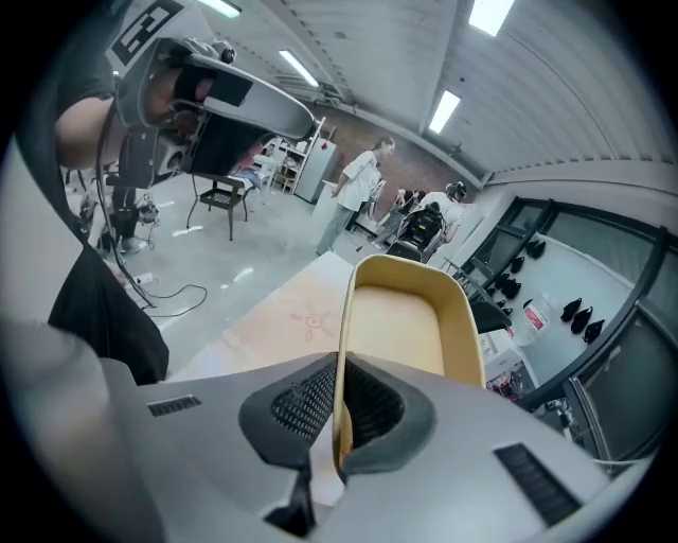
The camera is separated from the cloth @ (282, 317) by 0.38 m.
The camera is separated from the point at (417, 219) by 1.36 m.
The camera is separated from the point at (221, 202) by 1.47 m.
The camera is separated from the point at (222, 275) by 1.38 m.
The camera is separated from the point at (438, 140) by 3.11 m.
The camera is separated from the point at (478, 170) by 3.10 m.
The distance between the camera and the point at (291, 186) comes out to 4.40 m.
